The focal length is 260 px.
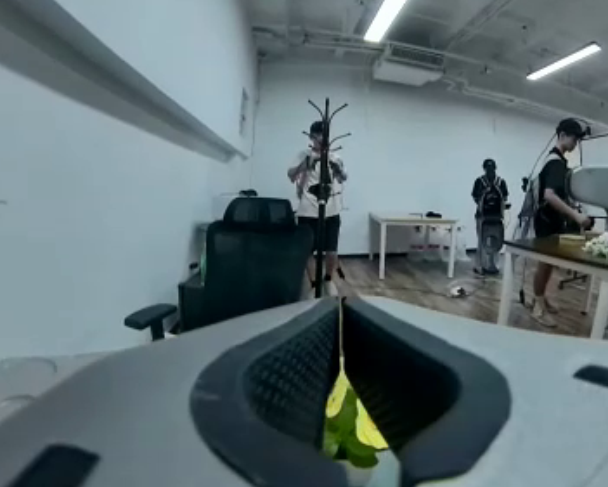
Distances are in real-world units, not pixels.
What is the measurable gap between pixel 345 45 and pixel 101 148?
11.157 ft

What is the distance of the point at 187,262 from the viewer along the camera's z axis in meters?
2.062

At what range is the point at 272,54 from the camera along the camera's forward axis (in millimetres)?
3332

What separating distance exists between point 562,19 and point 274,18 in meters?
4.223

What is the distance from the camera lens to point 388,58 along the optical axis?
2876 millimetres

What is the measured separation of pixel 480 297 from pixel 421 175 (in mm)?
2239

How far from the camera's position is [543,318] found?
6.361 ft

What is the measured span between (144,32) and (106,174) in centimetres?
61.1

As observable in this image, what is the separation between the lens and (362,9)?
216.1 centimetres

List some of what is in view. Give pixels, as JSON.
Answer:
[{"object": "flower", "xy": [343, 422]}]

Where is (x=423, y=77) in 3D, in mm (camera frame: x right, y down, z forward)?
(1822, -2467, 3189)

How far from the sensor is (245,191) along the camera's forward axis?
142.24 inches

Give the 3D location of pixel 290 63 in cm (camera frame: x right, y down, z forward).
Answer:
(-27.9, -276.5, 345.9)

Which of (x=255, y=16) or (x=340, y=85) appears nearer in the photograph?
(x=255, y=16)

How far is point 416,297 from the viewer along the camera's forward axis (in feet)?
8.974

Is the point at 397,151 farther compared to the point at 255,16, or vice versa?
the point at 397,151

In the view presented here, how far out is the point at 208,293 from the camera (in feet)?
4.104

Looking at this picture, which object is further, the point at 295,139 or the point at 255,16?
the point at 295,139
